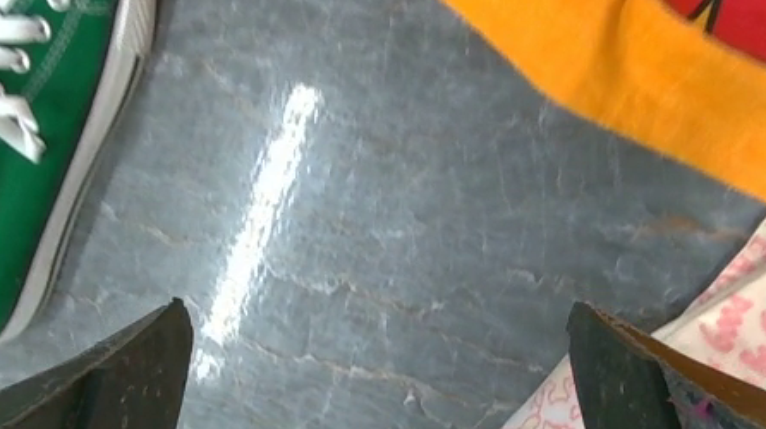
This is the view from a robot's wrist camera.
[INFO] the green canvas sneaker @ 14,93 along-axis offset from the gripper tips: 17 centimetres
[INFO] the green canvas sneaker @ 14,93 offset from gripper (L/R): left 17 centimetres
